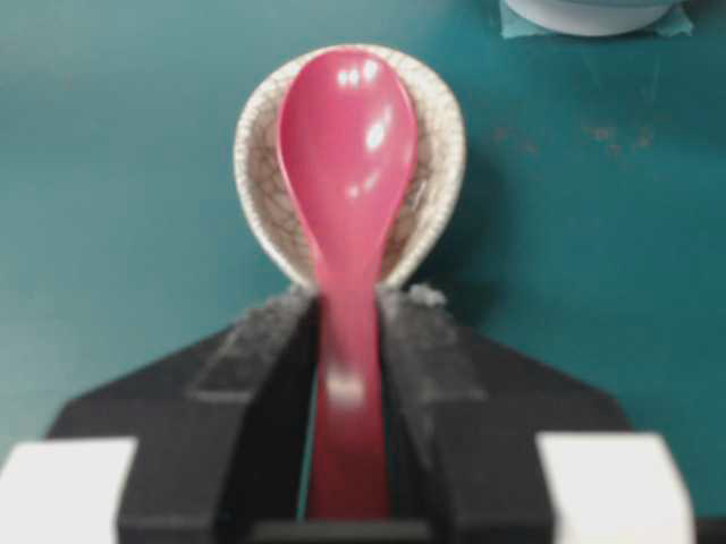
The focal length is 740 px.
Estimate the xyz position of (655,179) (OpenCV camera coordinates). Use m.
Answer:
(0.090, -0.031, 0.224)

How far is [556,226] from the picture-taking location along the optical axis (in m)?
0.217

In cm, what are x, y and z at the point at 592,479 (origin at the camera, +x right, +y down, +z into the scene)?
(2.4, 2.0, 7.6)

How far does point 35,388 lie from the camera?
0.647 ft

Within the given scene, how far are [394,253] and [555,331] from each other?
0.048m

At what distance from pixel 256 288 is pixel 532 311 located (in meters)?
0.077

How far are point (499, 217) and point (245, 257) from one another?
76 mm

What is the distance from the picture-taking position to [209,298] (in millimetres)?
210

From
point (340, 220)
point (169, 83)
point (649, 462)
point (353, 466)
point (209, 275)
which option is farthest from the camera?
point (169, 83)

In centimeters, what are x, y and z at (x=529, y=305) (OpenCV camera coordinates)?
(4.7, 0.6, 20.2)

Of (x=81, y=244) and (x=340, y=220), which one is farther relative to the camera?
(x=81, y=244)

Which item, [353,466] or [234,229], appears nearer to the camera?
[353,466]

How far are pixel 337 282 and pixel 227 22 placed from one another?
0.155 meters

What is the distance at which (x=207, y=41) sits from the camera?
10.87 inches

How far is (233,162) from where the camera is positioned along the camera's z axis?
0.240m

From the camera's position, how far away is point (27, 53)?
27.8 centimetres

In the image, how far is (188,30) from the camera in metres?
0.280

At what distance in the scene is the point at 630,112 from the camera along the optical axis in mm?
241

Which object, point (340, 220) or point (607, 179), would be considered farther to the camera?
point (607, 179)

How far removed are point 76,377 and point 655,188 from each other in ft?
0.576

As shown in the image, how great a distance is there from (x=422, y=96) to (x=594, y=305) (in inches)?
2.97

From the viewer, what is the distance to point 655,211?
21.7cm

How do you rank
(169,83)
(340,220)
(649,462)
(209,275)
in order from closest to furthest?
(649,462), (340,220), (209,275), (169,83)
